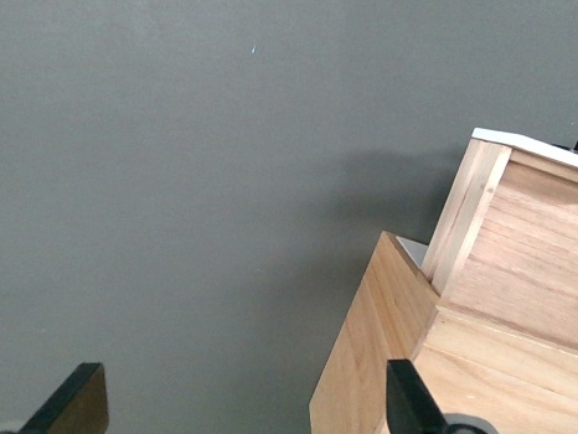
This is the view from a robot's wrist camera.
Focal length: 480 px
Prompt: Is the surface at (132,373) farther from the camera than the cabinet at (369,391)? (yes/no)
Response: yes

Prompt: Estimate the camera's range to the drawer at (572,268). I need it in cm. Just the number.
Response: 46.2

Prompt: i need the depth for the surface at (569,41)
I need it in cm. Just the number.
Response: 51.8

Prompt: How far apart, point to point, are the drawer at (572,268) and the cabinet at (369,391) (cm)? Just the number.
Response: 22.7

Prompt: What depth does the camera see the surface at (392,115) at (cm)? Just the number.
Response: 53.6

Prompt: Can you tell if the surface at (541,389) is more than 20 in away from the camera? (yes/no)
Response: no

